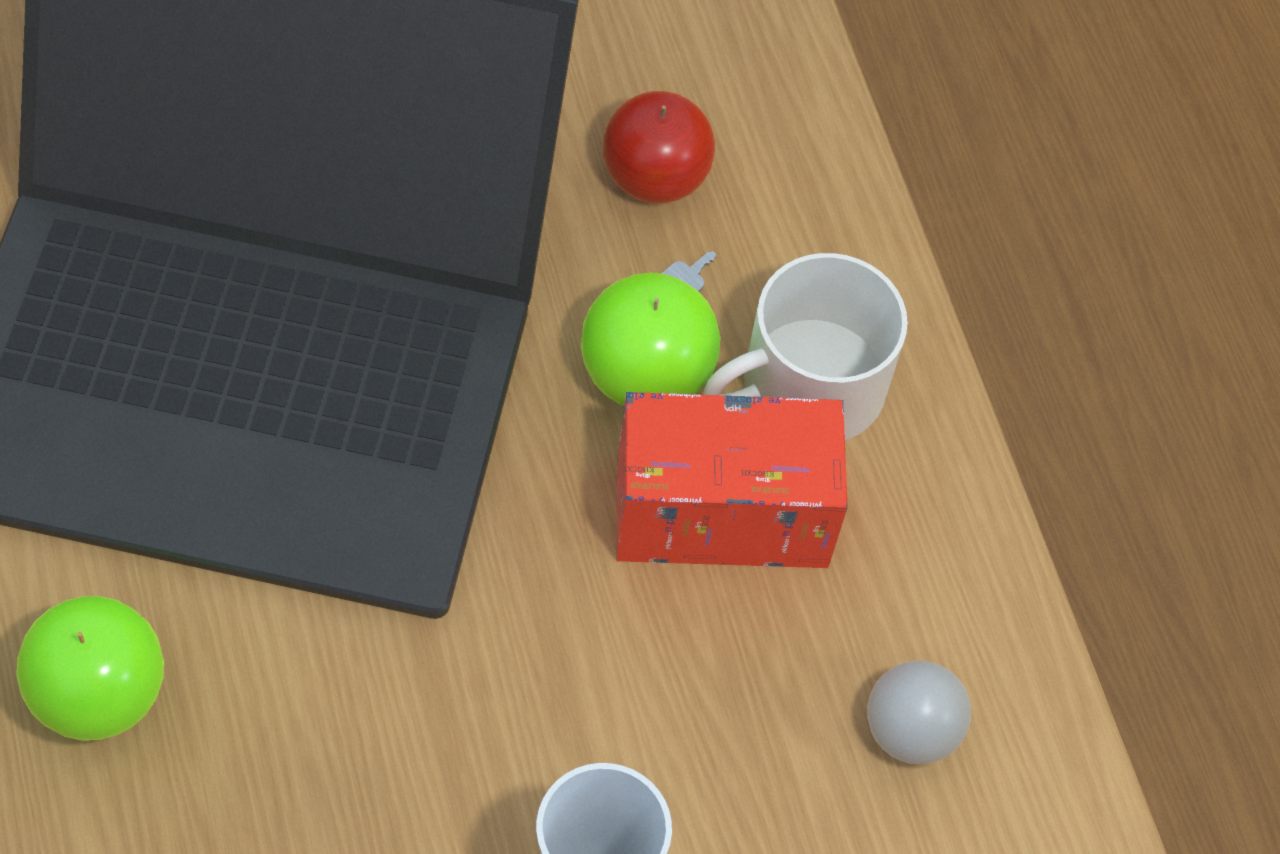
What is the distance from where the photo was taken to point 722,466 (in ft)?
4.548

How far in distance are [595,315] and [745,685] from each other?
0.229m

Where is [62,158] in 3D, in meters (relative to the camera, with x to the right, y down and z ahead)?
(-0.345, -0.160, 1.501)

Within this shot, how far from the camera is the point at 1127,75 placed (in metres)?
2.776

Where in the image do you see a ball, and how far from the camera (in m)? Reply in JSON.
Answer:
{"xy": [919, 712], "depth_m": 1.352}

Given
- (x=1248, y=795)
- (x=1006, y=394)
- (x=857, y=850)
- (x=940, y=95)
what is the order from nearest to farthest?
(x=857, y=850) → (x=1248, y=795) → (x=1006, y=394) → (x=940, y=95)

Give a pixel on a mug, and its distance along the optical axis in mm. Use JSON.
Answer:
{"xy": [823, 338], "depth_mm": 1519}

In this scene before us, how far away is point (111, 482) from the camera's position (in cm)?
143.1

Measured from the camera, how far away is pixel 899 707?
135.6 cm

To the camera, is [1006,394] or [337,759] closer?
[337,759]

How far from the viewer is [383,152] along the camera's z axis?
1.470 meters

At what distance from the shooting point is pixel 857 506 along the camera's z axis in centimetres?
147.0

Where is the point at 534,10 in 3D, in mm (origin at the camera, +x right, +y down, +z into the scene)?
(-59, -234, 1412)

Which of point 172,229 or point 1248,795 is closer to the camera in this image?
point 172,229

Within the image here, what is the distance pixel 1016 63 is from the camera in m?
2.773

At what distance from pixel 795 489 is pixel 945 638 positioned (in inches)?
5.28

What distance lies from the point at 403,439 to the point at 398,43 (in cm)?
22.7

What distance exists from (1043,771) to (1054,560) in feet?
3.615

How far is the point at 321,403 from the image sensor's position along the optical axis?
4.805 ft
